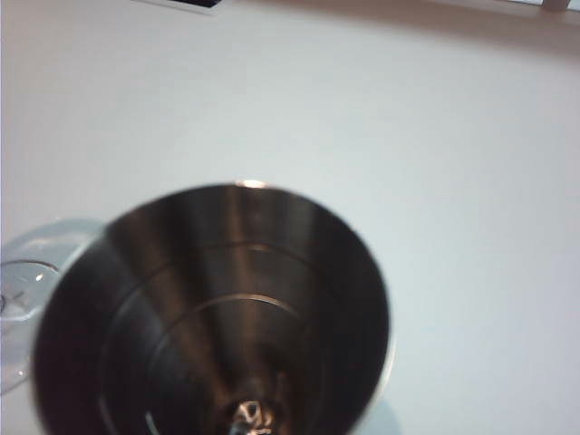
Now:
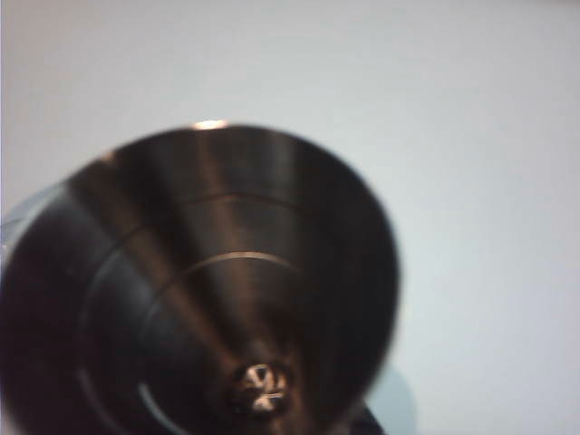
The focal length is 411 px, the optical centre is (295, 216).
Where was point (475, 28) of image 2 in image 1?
[440, 79]
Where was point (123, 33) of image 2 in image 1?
[109, 75]
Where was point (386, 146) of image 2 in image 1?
[356, 192]
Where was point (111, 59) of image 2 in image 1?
[96, 100]
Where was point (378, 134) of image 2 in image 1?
[349, 180]
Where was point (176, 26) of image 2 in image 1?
[160, 70]
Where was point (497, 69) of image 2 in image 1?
[459, 119]
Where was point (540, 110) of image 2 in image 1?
[498, 159]
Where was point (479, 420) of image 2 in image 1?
out of view
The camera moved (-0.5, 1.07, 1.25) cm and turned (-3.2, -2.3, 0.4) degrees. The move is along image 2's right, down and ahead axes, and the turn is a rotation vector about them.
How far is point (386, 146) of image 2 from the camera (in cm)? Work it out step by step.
In image 1: (356, 192)
Lens distortion: small
With the camera's turn undone = (356, 192) rotated by (3.2, 2.3, -0.4) degrees = (373, 168)
Disparity in y = 168 - 146 = 22 px
Pixels from centre = 168 - 216 = -48 px
Depth = (focal length × move down - pixels from centre × move ahead) / disparity = (411 × 1.07 - (-48) × 1.25) / 22 = (439.77 - (-60)) / 22 = 499.77 / 22 = 22.7 cm
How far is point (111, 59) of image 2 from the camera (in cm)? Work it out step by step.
In image 1: (96, 100)
Lens distortion: small
With the camera's turn undone = (96, 100) rotated by (3.2, 2.3, -0.4) degrees = (112, 79)
Disparity in y = 79 - 59 = 20 px
Pixels from centre = 79 - 216 = -137 px
Depth = (focal length × move down - pixels from centre × move ahead) / disparity = (411 × 1.07 - (-137) × 1.25) / 20 = (439.77 - (-171.25)) / 20 = 611.02 / 20 = 30.6 cm
